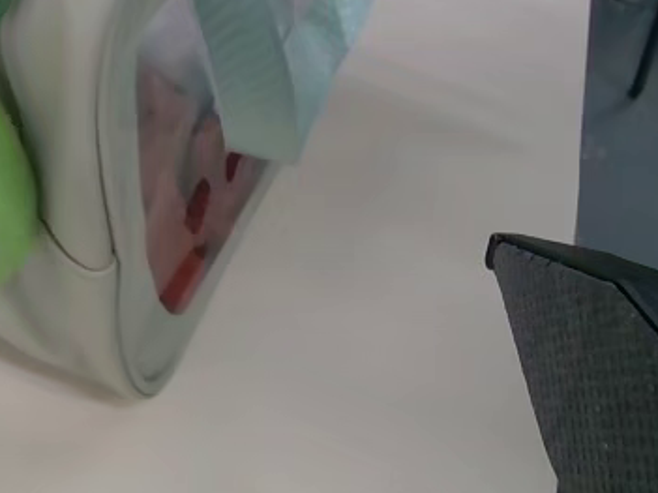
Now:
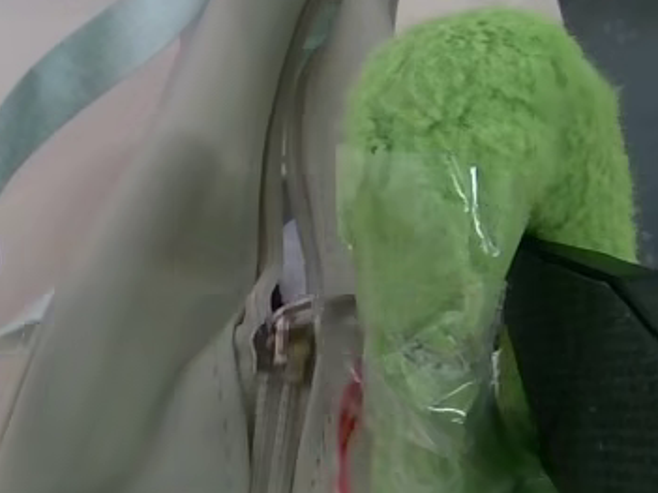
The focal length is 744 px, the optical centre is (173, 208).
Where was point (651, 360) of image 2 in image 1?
on the gripper
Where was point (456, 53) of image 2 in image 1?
moved
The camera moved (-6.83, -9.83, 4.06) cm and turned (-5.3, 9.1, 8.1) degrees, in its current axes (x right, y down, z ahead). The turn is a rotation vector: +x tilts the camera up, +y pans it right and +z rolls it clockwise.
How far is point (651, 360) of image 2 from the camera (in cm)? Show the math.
Same point in image 1: it moves with the camera, so can't triangulate
Estimated depth ≈ 6.6 cm
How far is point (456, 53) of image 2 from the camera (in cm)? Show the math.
Same point in image 1: it moved, so can't triangulate
Estimated depth ≈ 8.2 cm
